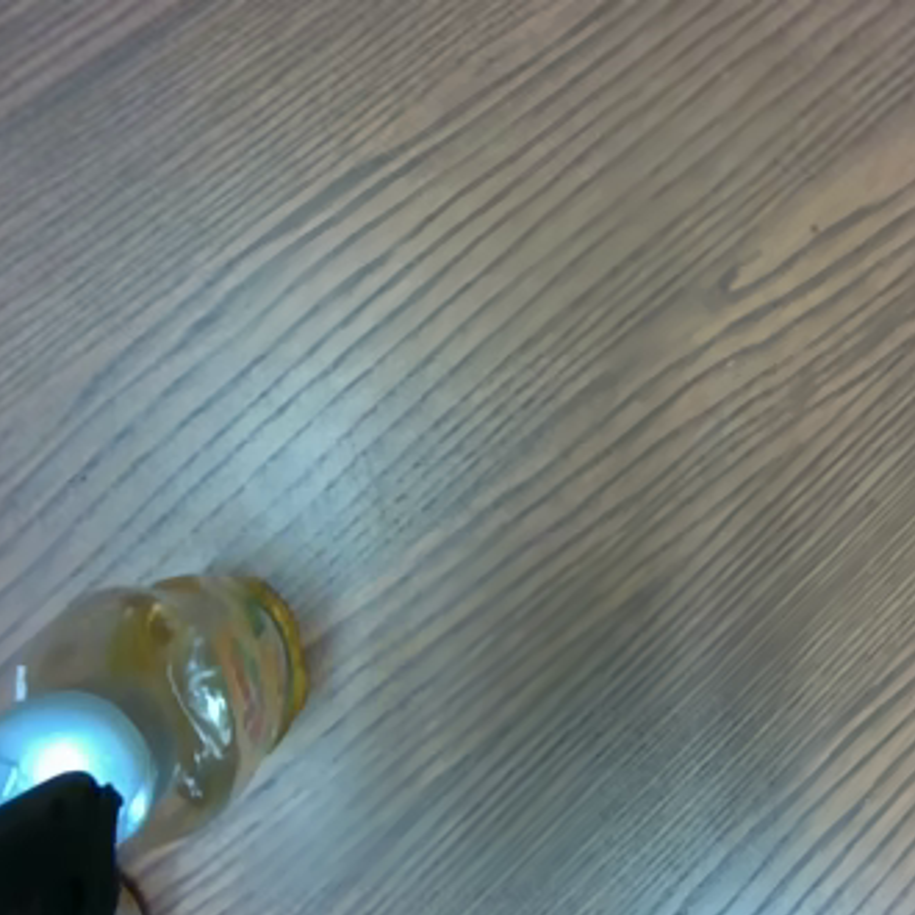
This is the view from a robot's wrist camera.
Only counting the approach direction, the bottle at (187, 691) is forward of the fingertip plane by 8.9 centimetres.
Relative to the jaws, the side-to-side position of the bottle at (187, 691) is 9.0 centimetres left.
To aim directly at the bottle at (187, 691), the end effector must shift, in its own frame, down.
